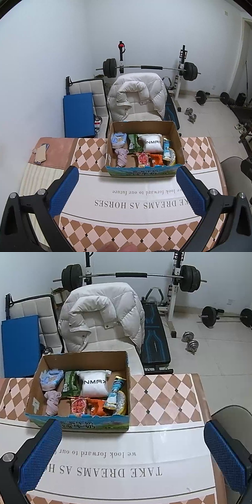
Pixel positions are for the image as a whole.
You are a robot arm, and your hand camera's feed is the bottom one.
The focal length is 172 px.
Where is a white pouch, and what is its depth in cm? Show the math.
Location: (93, 387)
Edge pixels: (93, 370), (93, 397)
Apparent size = 397 − 370 = 27 px
Real size ≈ 9.8 cm
Distance from the camera = focal length × real size ÷ apparent size = 172 × 9.8 ÷ 27 = 62.4 cm
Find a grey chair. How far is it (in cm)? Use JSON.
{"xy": [236, 421], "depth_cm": 48.1}
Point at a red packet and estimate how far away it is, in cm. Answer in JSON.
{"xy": [78, 406], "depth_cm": 55.0}
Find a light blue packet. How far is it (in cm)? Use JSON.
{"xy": [52, 378], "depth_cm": 59.8}
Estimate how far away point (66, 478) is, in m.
0.43
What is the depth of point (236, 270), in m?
1.75
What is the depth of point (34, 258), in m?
1.17
